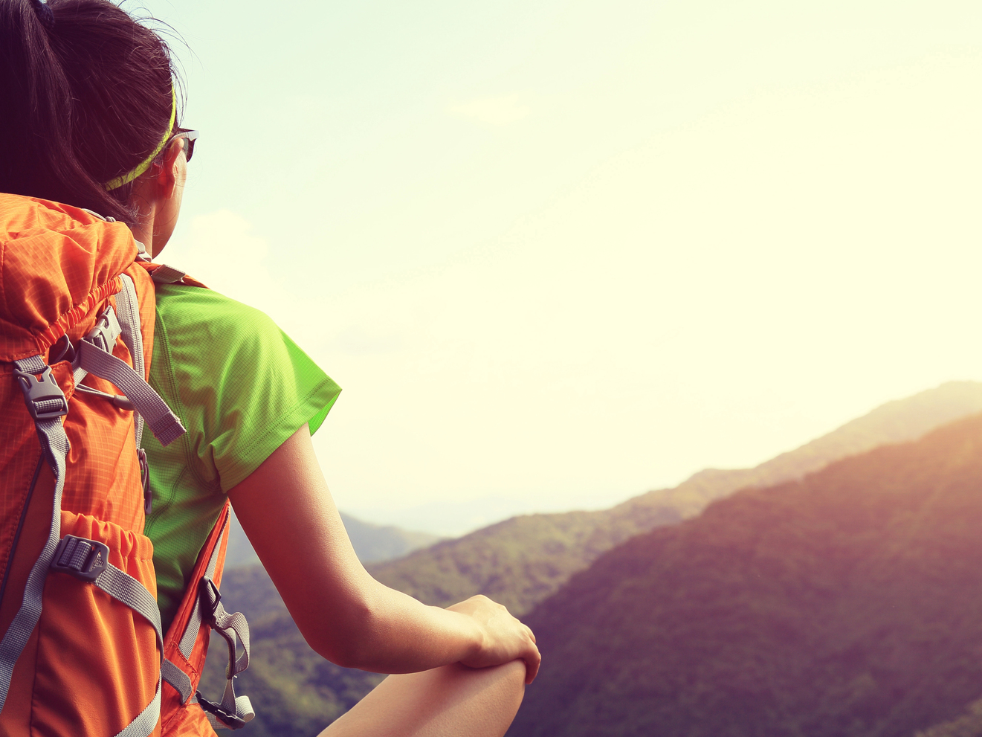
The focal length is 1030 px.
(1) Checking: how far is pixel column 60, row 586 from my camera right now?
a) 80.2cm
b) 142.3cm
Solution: a) 80.2cm
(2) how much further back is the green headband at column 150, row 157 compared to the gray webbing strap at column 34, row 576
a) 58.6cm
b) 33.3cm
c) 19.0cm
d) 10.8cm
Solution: b) 33.3cm
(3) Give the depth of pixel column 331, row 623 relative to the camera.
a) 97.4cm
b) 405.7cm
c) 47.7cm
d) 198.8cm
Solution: a) 97.4cm
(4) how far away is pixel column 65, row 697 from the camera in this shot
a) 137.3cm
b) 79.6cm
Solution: b) 79.6cm
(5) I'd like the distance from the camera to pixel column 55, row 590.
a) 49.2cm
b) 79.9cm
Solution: b) 79.9cm
